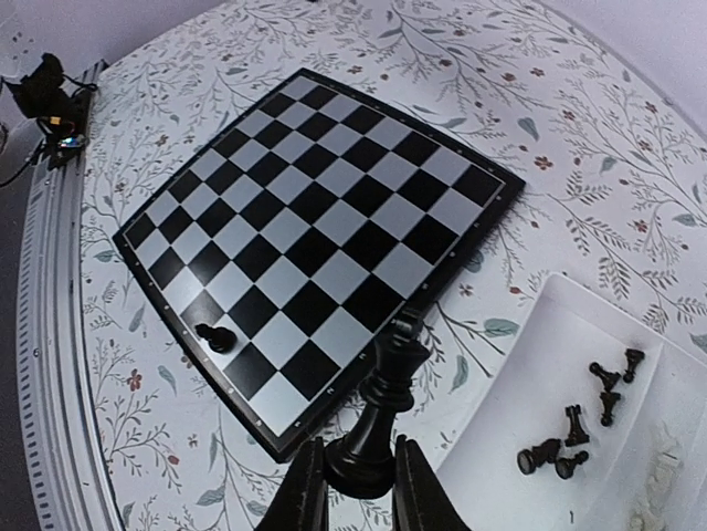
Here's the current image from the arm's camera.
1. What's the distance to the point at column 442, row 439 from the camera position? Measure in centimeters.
Around 22.8 cm.
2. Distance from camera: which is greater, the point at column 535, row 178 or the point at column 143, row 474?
The point at column 535, row 178, by depth.
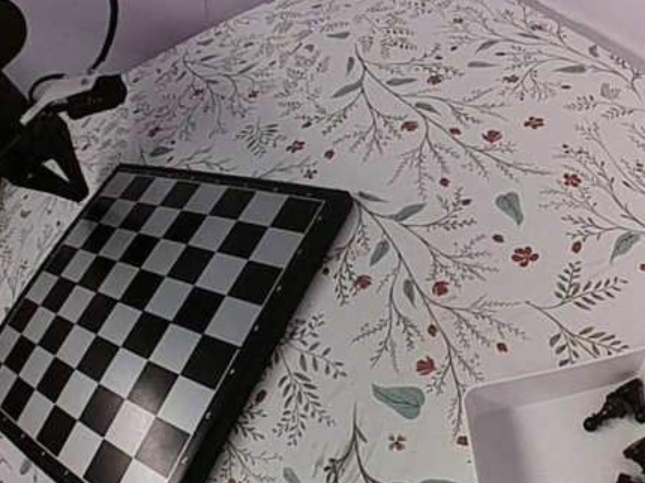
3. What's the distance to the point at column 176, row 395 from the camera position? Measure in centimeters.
Around 31.0 cm.
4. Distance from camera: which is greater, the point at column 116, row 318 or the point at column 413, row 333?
The point at column 116, row 318, by depth.
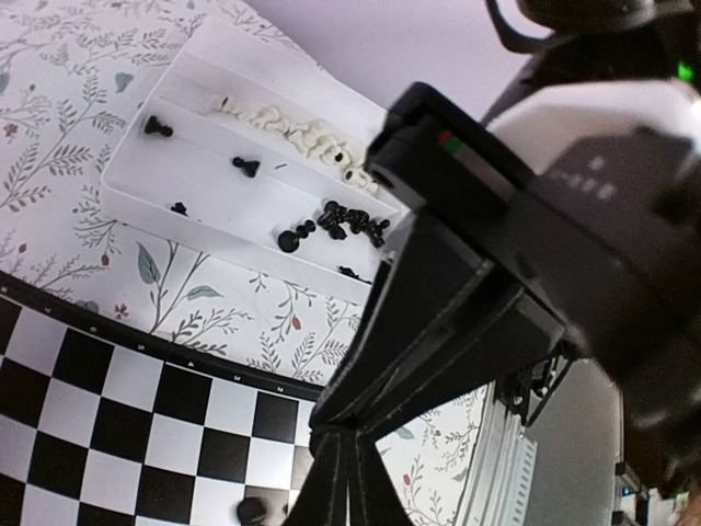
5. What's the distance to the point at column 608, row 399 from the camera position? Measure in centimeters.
Around 64.5 cm.
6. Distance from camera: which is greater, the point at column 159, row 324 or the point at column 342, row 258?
The point at column 342, row 258, by depth.
